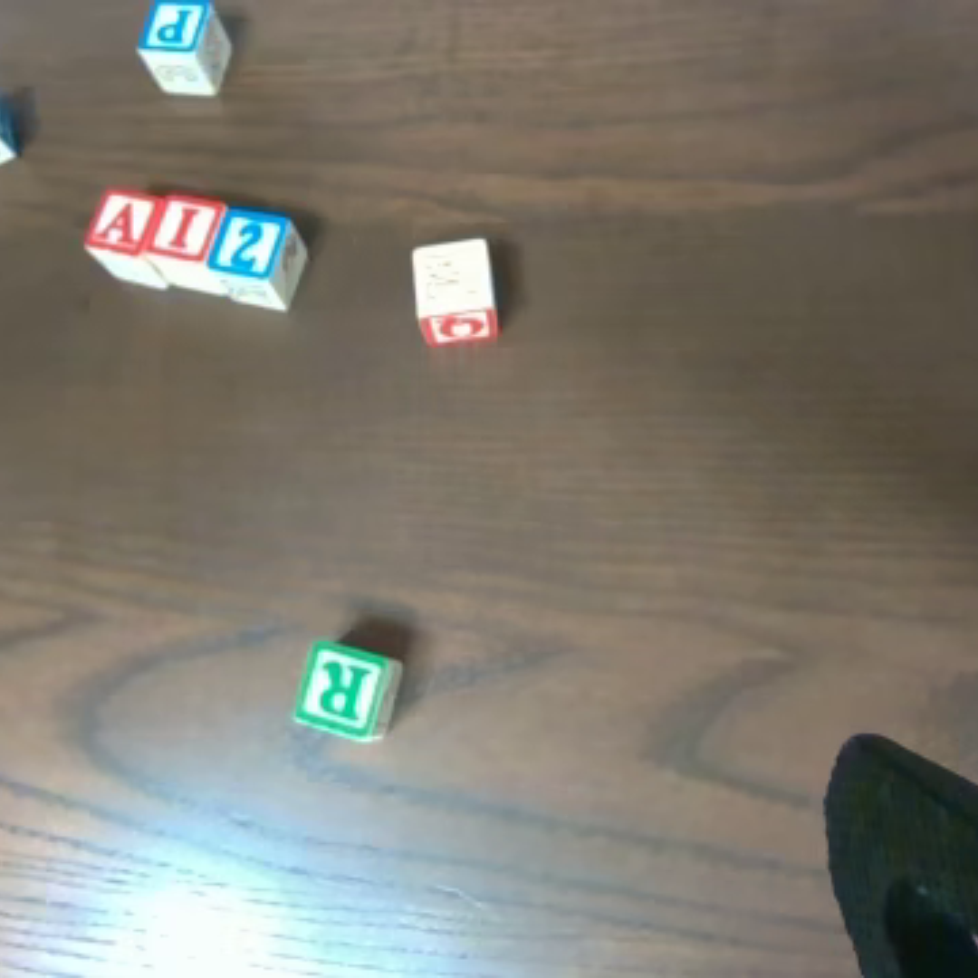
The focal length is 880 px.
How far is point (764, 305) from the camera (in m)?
0.349
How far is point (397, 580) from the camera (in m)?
0.350
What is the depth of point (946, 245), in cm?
34.1
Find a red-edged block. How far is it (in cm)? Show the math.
Pixel: (186, 229)
Edges: (185, 285), (188, 198)
Size in pixels = √((188 - 185)² + (285 - 198)²) = 87 px
True size ≈ 3.7 cm
Distance = focal length × true size / size in pixels = 880 × 3.7 / 87 = 37.4 cm
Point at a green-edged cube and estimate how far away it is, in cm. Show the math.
Pixel: (349, 688)
Edges: (302, 679), (393, 705)
Size in pixels = √((393 - 302)² + (705 - 679)²) = 95 px
True size ≈ 3.4 cm
Distance = focal length × true size / size in pixels = 880 × 3.4 / 95 = 31.5 cm
